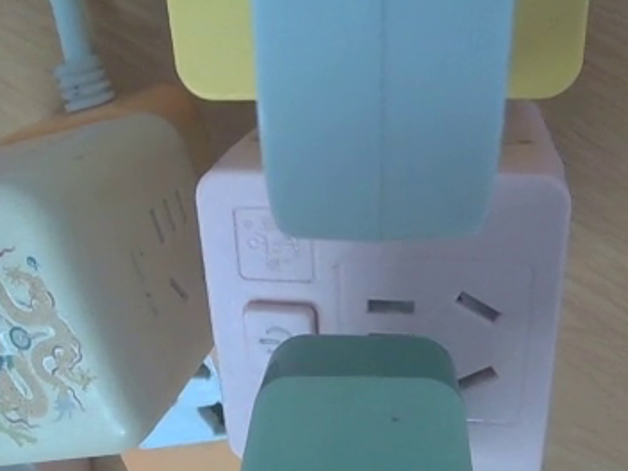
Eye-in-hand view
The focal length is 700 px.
Question: Depth estimate for pixel (143, 211), please. In cm, please.
Answer: Pixel (143, 211) sits about 14 cm away.

Question: How much larger is the depth of pixel (245, 355) than that of pixel (343, 430) (cm)?
Answer: The gap is 4 cm.

Question: Give me the depth of pixel (427, 382). In cm, please.
Answer: Approximately 9 cm.

